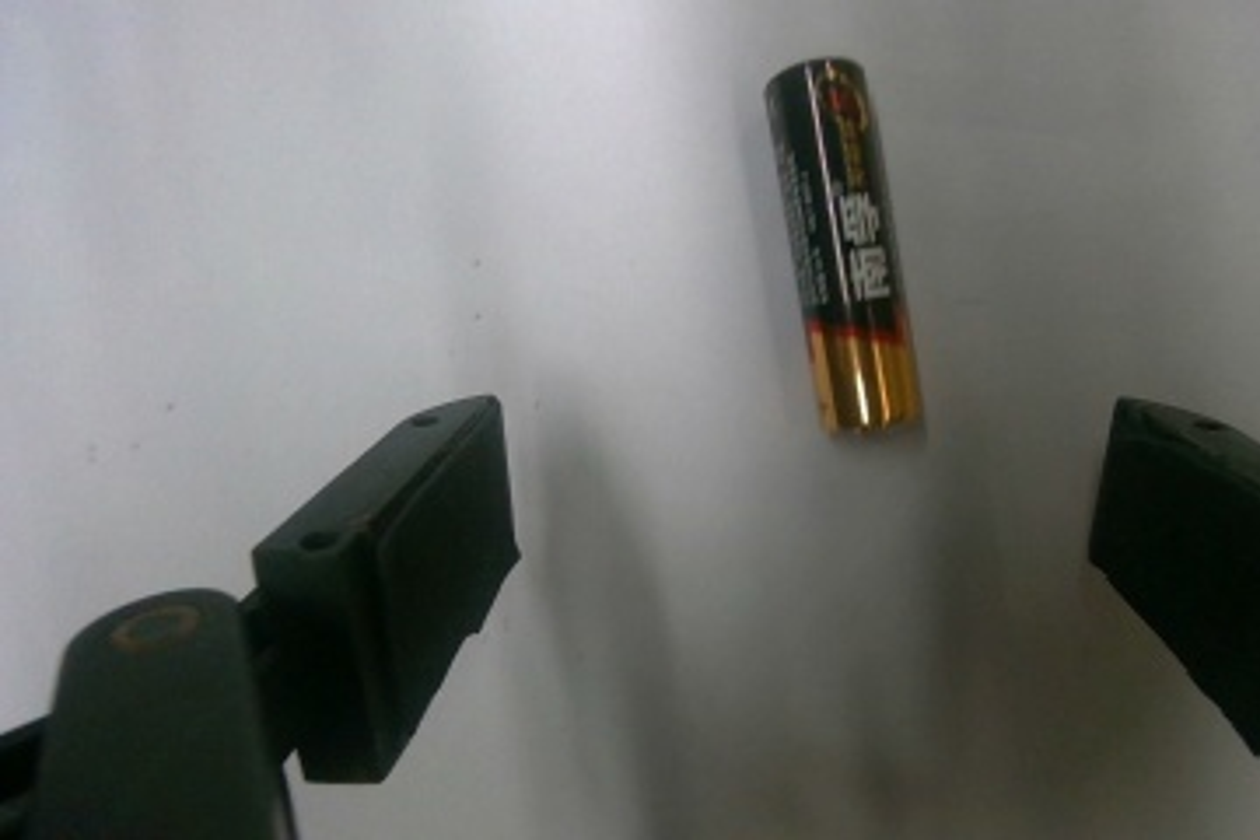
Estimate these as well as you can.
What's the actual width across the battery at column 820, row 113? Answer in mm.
About 14 mm.
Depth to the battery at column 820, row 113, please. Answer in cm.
About 9.9 cm.
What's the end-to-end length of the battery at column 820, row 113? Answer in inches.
About 1.9 in.
